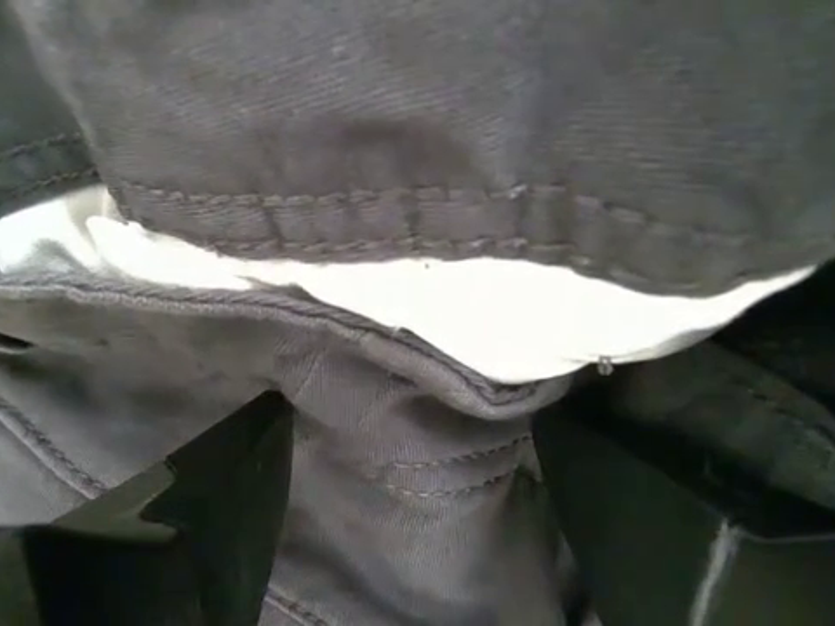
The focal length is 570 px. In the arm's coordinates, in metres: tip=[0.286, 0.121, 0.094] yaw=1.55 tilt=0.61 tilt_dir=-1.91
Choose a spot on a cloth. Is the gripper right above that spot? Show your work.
Cloth: pixel (400, 461)
Going straight down, the gripper lands at: (416, 411)
Gap right in the picture ≈ 0.005 m (as if seen from straight overhead; perspective puts the point's pixel left of the landing spot)
Gap up in the picture ≈ -0.004 m
Picture right, in the arm's axes = (cos(yaw), sin(yaw)) = (cos(1.55), sin(1.55)) = (0.021, 1.000)
Picture up, in the arm's axes = (-sin(yaw), cos(yaw)) = (-1.000, 0.021)
Move = gap right × picture right + gap up × picture up = 0.005 × (0.021, 1.000) + (-0.004) × (-1.000, 0.021) = (0.004, 0.005) m
Target = tip + move = (0.286, 0.121) + (0.004, 0.005) = (0.290, 0.126) m
Distance to move = √(0.004² + 0.005²) = 0.006 m
Lined up (within 0.02 m)? 0.006 < 0.02, so yes
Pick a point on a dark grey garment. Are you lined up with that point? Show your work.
Dark grey garment: pixel (376, 157)
Going straight down, the gripper lands at: (416, 411)
Gap right in the picture ≈ 0.016 m (as if seen from straight overhead; perspective puts the point's pixel left of the landing spot)
Gap up in the picture ≈ 0.043 m
Picture right, in the arm's axes = (cos(yaw), sin(yaw)) = (cos(1.55), sin(1.55)) = (0.021, 1.000)
Picture up, in the arm's axes = (-sin(yaw), cos(yaw)) = (-1.000, 0.021)
Move = gap right × picture right + gap up × picture up = 0.016 × (0.021, 1.000) + 0.043 × (-1.000, 0.021) = (-0.043, 0.017) m
Target = tip + move = (0.286, 0.121) + (-0.043, 0.017) = (0.243, 0.138) m
Distance to move = √((-0.043)² + 0.017²) = 0.046 m
Lined up (within 0.02 m)? 0.046 ≥ 0.02, so no
